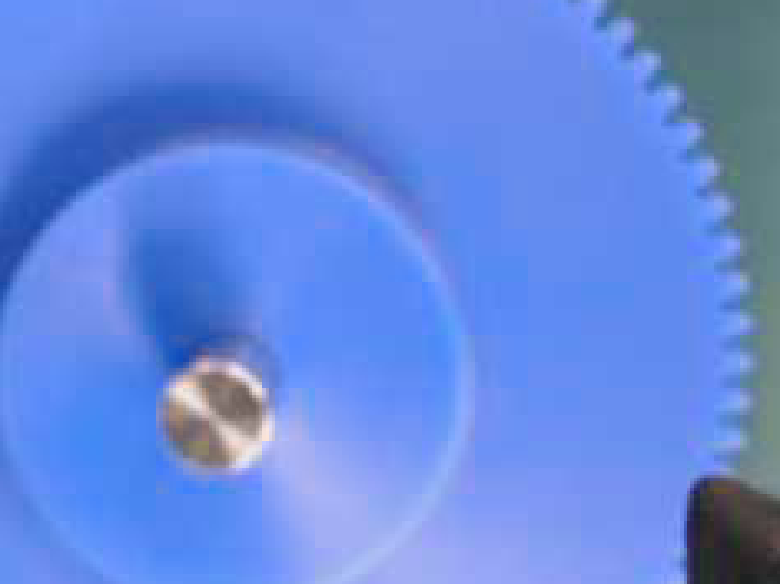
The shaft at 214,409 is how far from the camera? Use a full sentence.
From where the picture was taken, the shaft at 214,409 is about 24 centimetres away.
